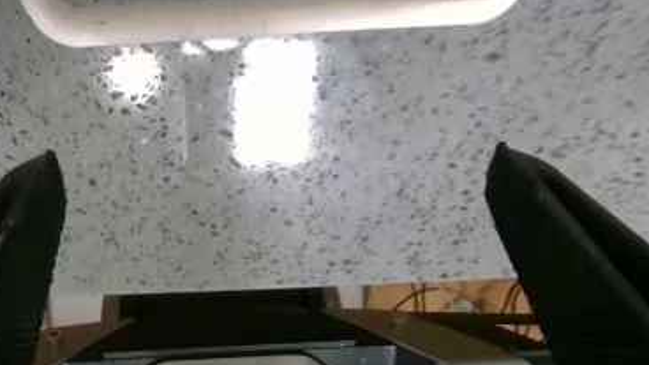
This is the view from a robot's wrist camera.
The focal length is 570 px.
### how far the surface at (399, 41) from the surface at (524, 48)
~1.9 in.

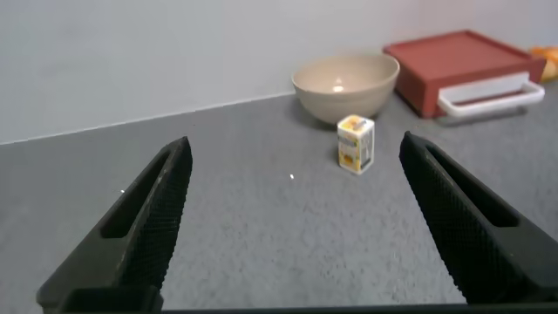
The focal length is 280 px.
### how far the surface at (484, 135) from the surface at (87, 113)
~36.0 in.

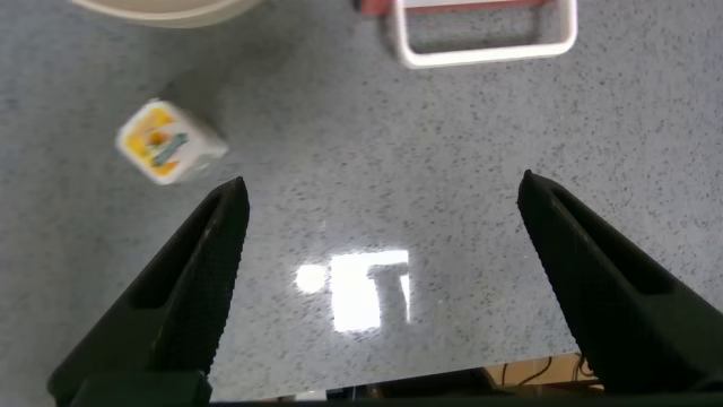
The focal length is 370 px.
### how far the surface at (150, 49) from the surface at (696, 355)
~14.1 in.

